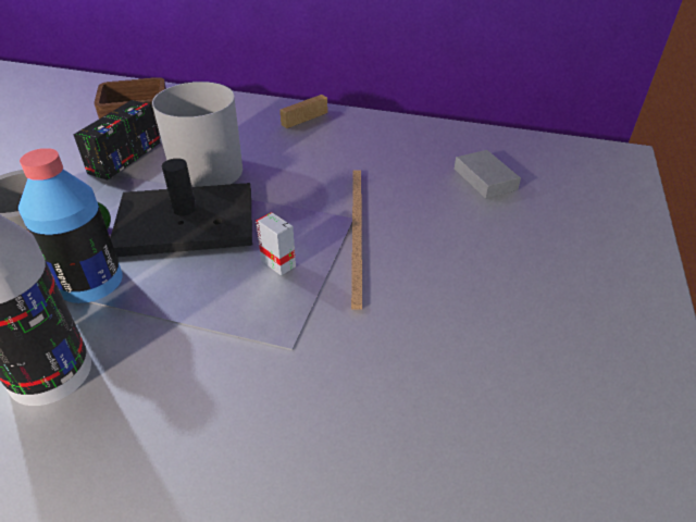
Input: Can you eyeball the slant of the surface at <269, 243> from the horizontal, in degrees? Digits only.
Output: 90
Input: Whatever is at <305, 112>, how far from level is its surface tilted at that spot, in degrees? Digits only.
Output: 89
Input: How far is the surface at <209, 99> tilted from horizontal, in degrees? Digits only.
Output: 89
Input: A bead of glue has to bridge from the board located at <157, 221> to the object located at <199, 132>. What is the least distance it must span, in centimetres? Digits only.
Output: 0.7
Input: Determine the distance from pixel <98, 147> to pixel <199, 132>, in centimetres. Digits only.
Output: 14.1
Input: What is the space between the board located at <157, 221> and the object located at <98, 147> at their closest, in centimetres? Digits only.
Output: 5.8
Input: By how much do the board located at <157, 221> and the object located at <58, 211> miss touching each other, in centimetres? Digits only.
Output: 0.6
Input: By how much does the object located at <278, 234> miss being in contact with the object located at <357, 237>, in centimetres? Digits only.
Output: 5.8
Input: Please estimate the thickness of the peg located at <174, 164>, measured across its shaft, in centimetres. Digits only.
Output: 2.6
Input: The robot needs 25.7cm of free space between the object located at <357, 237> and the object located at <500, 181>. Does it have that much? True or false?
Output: false
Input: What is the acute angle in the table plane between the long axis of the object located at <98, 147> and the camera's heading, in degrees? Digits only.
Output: 24
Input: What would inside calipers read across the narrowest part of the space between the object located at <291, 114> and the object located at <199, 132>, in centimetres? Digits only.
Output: 10.4
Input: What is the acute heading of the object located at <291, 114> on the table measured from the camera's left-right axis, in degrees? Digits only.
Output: 41
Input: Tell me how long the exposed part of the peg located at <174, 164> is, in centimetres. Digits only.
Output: 5.8
